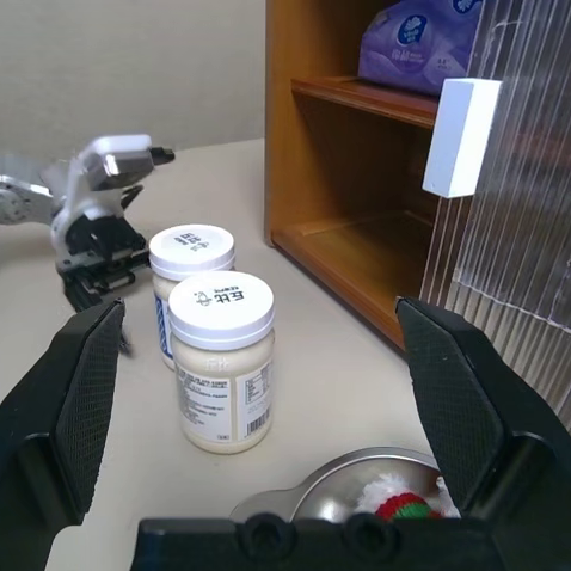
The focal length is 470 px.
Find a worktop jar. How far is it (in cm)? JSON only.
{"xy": [221, 311], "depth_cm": 22.6}
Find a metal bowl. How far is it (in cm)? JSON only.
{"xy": [327, 495], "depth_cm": 20.1}
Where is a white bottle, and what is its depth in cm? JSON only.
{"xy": [184, 251], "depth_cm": 28.2}
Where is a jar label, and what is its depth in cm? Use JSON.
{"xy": [256, 391], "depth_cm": 23.7}
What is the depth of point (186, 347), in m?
0.227
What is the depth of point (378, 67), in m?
0.329
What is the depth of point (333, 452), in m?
0.253
